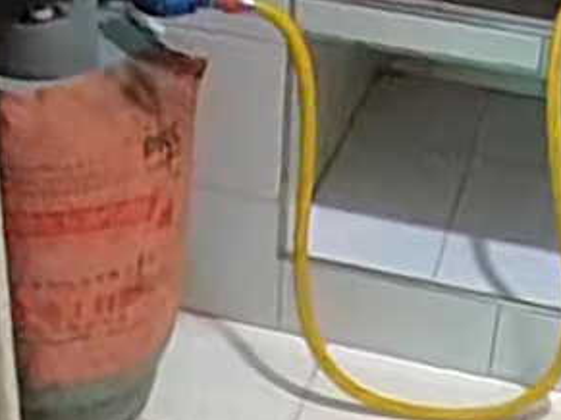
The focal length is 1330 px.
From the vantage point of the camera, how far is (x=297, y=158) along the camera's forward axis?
174.7 cm

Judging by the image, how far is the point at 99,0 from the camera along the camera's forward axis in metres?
1.47

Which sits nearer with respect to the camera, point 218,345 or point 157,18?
point 157,18

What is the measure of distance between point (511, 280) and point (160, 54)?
23.41 inches

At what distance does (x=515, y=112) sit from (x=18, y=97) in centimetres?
106.5

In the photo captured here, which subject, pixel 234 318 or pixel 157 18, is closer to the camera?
pixel 157 18

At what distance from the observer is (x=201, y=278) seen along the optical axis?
1863 mm

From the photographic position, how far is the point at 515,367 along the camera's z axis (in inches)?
71.47

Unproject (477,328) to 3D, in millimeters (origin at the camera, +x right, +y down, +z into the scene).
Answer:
(267, 161, 1819)

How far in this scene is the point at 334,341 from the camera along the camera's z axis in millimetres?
1811

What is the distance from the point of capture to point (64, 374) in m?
1.60

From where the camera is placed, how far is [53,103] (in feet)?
4.63

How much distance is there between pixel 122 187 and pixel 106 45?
16.2 centimetres

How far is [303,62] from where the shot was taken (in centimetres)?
162.2

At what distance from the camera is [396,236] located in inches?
71.87

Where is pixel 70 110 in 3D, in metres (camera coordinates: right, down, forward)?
(-0.225, -0.106, 1.427)

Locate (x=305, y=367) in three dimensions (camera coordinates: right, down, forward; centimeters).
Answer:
(3.4, 21.2, 182.5)

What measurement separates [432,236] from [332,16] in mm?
356

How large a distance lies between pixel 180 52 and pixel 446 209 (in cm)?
102.6

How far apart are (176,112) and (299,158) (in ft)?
0.83
